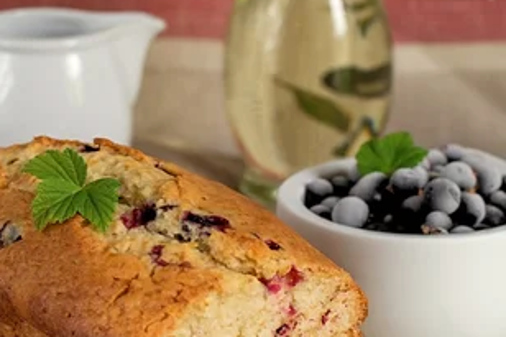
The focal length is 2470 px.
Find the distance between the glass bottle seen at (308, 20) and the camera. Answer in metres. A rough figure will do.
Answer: 1.19 meters
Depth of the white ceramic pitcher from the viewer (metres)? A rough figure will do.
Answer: 1.18 meters
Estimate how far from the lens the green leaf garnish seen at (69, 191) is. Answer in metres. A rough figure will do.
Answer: 0.99 meters
